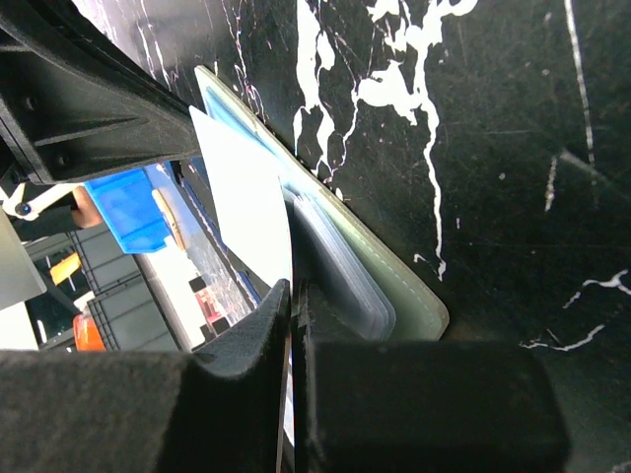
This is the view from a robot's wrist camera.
camera-to-point column 150, row 313 minus camera-to-point column 261, row 242, in centimeters? Return JSON.
Answer: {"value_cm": 207.9}
camera-to-point column 64, row 21 minus camera-to-point column 254, row 315, in centimeters? Return JSON.
Answer: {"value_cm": 5.6}
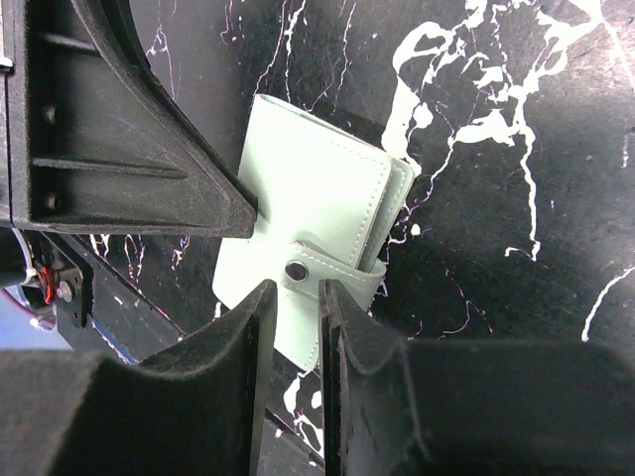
camera-to-point column 186, row 265 minus camera-to-point column 359, row 448, in centimeters? Return JSON.
Answer: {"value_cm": 18.4}
camera-to-point column 492, row 289 minus camera-to-point column 262, row 336, in centimeters? Return JSON.
Answer: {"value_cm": 3.8}
